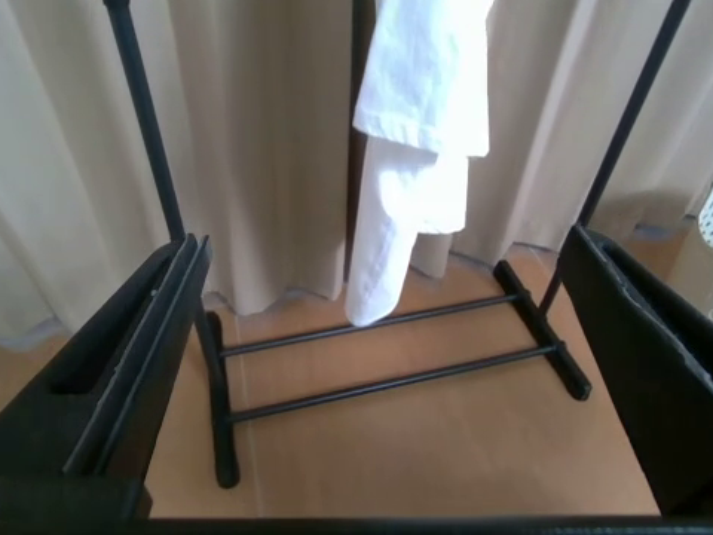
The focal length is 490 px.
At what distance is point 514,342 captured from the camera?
3.863 ft

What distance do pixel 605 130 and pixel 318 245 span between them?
0.71 meters

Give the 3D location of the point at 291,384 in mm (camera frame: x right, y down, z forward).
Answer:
(-145, 260, 1071)

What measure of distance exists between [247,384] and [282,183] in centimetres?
44.9

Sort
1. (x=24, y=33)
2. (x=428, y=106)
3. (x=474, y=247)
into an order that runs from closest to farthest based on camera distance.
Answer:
1. (x=428, y=106)
2. (x=24, y=33)
3. (x=474, y=247)

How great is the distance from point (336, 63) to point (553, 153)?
61.7 cm

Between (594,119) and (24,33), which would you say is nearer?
(24,33)

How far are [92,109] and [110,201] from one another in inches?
7.87

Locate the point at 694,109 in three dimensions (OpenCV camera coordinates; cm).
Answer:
(78.5, -36.8, 112.2)

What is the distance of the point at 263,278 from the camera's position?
3.739 feet

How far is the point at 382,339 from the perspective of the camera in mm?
1174

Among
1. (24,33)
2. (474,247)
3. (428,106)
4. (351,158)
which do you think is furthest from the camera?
(474,247)

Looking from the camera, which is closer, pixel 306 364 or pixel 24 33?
pixel 24 33

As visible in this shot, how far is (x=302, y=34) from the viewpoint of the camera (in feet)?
2.65

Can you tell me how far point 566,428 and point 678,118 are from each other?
2.527 ft

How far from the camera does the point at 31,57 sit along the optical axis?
711 mm

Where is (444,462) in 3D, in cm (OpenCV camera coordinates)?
(17.4, 38.7, 95.2)

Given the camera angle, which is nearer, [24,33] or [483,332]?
[24,33]

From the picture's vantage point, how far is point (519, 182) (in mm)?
1155

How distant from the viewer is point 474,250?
133.5 centimetres

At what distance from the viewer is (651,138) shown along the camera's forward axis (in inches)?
46.11

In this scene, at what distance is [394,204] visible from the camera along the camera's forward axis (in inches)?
22.28

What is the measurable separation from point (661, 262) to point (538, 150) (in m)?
0.61
